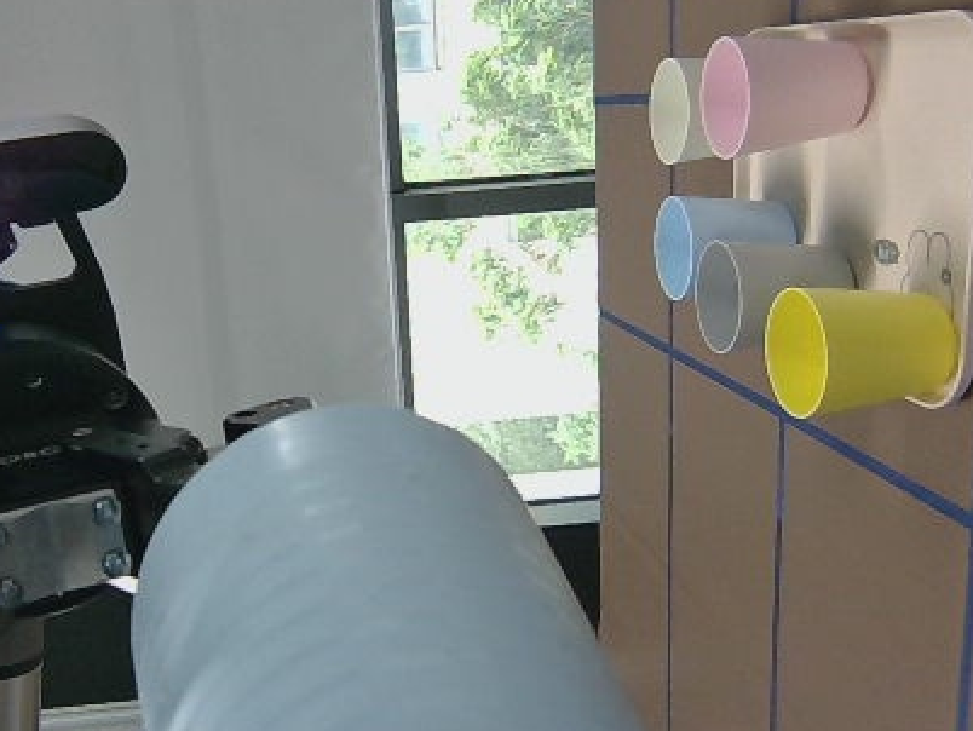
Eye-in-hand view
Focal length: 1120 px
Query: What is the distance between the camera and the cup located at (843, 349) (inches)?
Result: Looks like 24 inches.
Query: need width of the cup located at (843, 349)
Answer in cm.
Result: Close to 6 centimetres.
